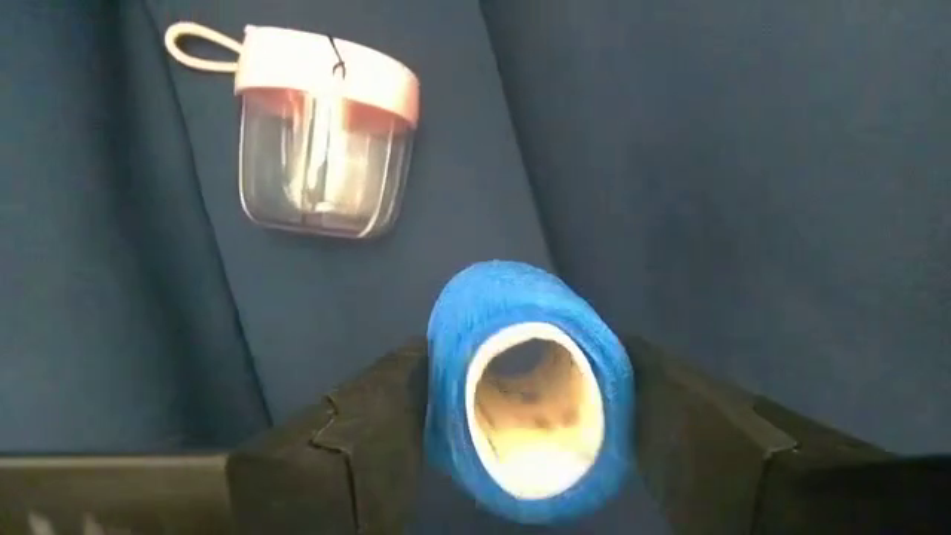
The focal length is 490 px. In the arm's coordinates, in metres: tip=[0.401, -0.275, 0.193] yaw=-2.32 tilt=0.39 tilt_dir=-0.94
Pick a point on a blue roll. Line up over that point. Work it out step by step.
Blue roll: at (529, 390)
Where the gripper would land: (469, 307)
Gap right in the picture ≈ 0.002 m
Gap up in the picture ≈ -0.009 m
Picture right, in the arm's axes = (cos(yaw), sin(yaw)) = (cos(-2.32), sin(-2.32)) = (-0.681, -0.732)
Picture up, in the arm's axes = (-sin(yaw), cos(yaw)) = (0.732, -0.681)
Move = gap right × picture right + gap up × picture up = 0.002 × (-0.681, -0.732) + (-0.009) × (0.732, -0.681) = (-0.008, 0.005) m
Target = tip + move = (0.401, -0.275) + (-0.008, 0.005) = (0.393, -0.270) m
Distance to move = √((-0.008)² + 0.005²) = 0.009 m
Lined up already (within 0.02 m)? 0.009 < 0.02, so yes
